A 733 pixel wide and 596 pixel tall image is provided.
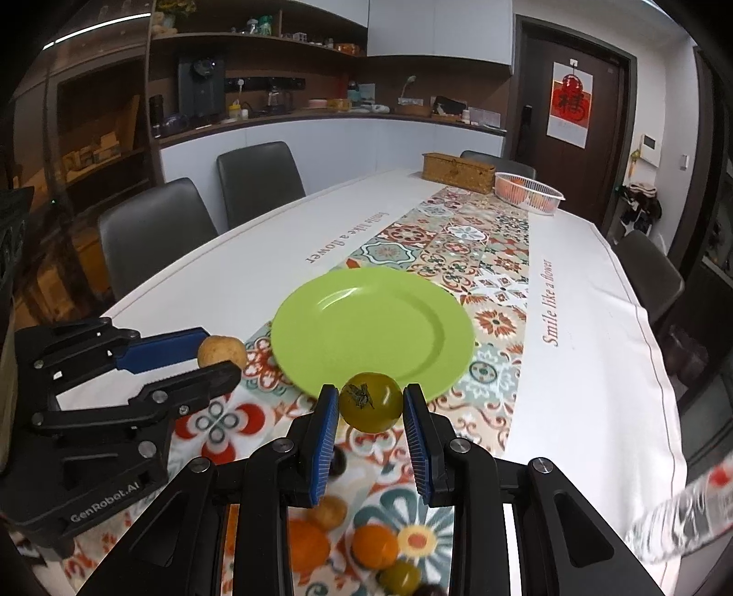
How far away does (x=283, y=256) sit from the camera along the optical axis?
45.9 cm

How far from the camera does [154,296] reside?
36.7 cm

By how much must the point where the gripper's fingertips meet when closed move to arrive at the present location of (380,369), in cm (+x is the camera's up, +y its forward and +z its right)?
(-1.7, 14.7, 0.8)

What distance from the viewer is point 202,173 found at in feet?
2.697

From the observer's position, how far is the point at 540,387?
26.3cm

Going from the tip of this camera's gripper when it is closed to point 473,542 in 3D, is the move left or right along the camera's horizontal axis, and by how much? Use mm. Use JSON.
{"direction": "right", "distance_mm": 20}

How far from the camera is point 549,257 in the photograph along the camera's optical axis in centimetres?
51.1

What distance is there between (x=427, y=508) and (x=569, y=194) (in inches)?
96.64

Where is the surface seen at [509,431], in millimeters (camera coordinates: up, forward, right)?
(-108, 226, 130)

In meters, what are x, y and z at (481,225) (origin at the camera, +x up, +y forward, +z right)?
(0.215, 0.614, 0.264)

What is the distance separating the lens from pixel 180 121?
0.662m

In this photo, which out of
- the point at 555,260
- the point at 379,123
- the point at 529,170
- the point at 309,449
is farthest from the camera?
the point at 379,123

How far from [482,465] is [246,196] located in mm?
1140

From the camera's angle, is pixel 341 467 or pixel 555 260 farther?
pixel 555 260

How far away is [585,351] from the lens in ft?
1.002

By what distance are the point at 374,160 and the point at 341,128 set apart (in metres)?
0.488

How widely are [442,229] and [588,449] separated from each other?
49.9 cm

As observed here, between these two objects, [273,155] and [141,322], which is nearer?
[141,322]

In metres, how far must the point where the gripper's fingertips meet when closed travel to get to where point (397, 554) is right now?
0.117

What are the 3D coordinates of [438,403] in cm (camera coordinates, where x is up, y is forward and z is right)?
(-8.2, 25.3, 6.3)

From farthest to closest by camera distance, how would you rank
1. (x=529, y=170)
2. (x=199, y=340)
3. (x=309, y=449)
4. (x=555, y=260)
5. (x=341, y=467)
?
1. (x=529, y=170)
2. (x=555, y=260)
3. (x=341, y=467)
4. (x=199, y=340)
5. (x=309, y=449)

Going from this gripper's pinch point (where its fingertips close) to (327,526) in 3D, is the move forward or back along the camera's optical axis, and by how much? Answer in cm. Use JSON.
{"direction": "forward", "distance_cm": 2.1}

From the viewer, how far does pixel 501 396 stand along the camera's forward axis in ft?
0.841

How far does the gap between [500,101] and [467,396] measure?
2159mm

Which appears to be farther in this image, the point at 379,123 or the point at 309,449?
the point at 379,123

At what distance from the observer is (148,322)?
0.322 metres

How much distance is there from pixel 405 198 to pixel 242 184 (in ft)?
2.122
